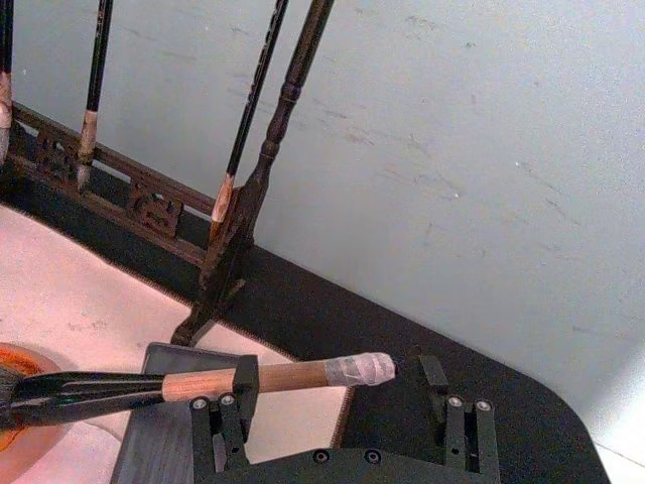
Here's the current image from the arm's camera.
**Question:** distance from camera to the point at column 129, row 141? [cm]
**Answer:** Looks like 49.9cm.

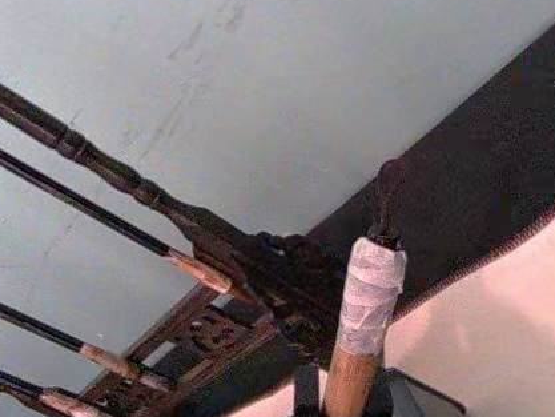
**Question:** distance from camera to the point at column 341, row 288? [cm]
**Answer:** Looks like 31.7cm.

